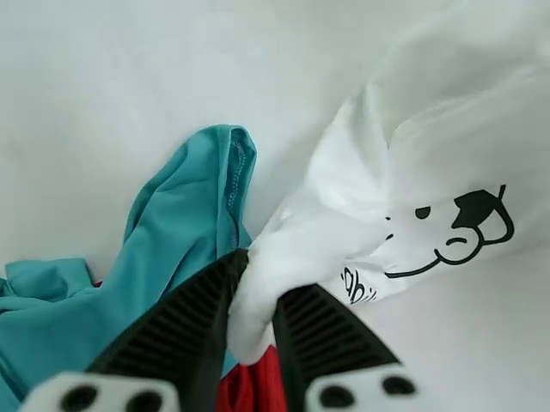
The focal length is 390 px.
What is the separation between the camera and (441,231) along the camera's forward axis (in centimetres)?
23.0

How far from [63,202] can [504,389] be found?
33.5 cm

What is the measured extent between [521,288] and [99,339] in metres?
0.273

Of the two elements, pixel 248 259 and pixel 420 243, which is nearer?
pixel 248 259

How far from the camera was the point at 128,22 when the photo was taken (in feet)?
0.867

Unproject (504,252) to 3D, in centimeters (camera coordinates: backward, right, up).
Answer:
(-23.7, 13.9, -2.9)

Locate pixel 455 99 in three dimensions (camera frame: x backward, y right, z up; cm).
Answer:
(-21.9, 10.1, 5.9)

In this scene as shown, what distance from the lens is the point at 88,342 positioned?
0.259 meters

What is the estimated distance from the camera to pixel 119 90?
0.272 meters

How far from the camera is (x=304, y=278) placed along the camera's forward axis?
120 mm

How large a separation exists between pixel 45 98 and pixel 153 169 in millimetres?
97

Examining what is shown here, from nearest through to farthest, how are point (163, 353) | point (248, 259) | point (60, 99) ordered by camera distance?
1. point (163, 353)
2. point (248, 259)
3. point (60, 99)

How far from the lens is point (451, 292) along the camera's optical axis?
252 mm

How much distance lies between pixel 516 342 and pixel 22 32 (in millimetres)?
401

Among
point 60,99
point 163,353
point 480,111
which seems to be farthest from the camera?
point 60,99

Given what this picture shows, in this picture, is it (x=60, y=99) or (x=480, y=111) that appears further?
(x=60, y=99)

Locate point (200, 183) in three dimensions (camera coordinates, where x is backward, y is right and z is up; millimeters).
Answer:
(-254, -49, 14)

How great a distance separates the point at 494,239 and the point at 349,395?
0.195 metres

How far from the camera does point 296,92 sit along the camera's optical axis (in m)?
0.251

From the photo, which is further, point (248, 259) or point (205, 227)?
point (205, 227)

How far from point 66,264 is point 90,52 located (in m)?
0.151

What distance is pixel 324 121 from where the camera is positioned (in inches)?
9.87

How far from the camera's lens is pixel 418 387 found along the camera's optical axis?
2.96 inches
